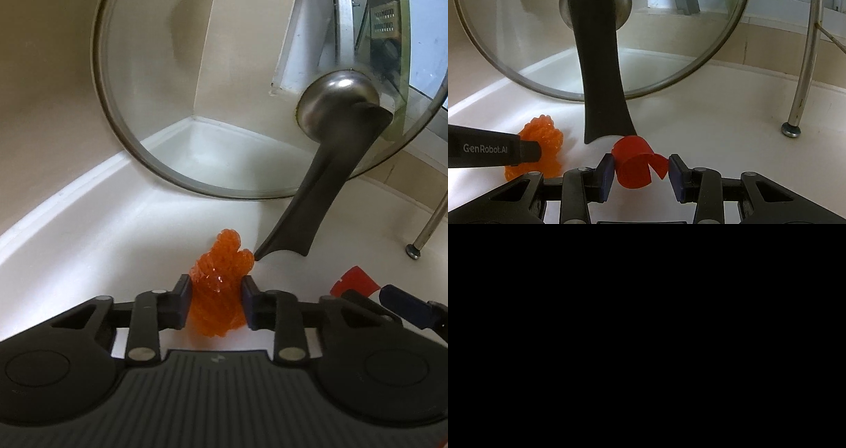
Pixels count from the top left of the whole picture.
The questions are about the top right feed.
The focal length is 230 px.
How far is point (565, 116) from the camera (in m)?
0.30
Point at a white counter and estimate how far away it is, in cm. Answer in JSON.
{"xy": [718, 113], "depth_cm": 28.8}
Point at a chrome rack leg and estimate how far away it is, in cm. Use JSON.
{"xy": [801, 83], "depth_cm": 21.0}
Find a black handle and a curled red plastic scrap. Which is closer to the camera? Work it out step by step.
Black handle: at (602, 76), depth ≈ 20.2 cm
Curled red plastic scrap: at (634, 164), depth ≈ 13.6 cm
Compare the depths: 13.6 < 20.2
Closer to the camera: curled red plastic scrap
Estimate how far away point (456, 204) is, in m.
0.16
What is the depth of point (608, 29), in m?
0.18
